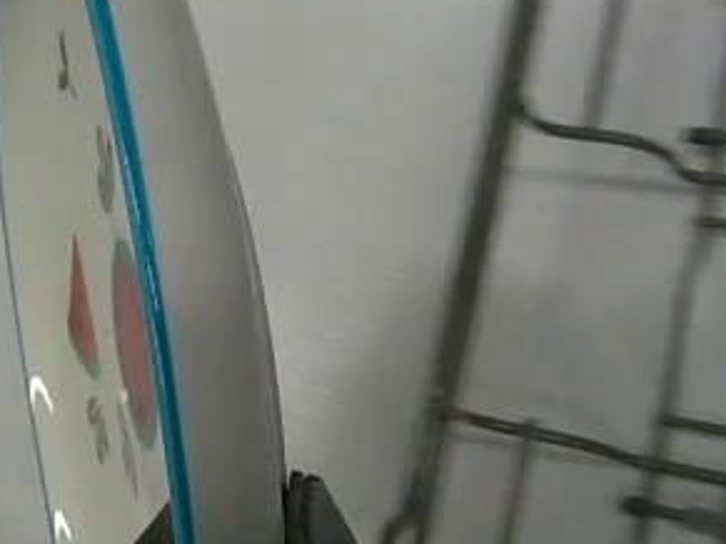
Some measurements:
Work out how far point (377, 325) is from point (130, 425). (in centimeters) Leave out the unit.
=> 17.6
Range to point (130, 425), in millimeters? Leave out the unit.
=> 216
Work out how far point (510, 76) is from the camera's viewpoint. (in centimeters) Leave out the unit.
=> 39.2
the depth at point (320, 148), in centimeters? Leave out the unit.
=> 41.0
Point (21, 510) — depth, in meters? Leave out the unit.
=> 0.408
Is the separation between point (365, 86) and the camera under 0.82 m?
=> Yep
